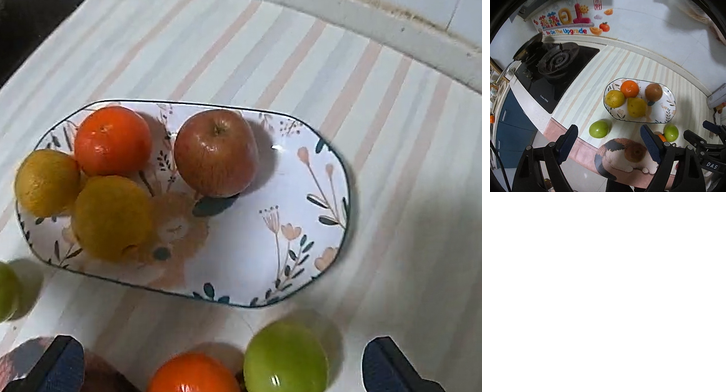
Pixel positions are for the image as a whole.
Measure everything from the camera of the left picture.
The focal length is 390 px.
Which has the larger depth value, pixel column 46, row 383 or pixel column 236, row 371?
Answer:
Pixel column 236, row 371.
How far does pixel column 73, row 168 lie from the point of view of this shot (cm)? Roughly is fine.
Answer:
Approx. 29 cm.
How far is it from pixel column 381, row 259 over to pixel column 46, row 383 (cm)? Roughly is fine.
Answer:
Approx. 26 cm.
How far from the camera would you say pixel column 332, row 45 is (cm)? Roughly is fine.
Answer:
Approx. 38 cm.
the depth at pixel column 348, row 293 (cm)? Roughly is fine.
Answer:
Approx. 28 cm.
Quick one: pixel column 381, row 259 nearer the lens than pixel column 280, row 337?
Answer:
No.
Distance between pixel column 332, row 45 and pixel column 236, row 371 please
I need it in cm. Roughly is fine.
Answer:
Approx. 33 cm.
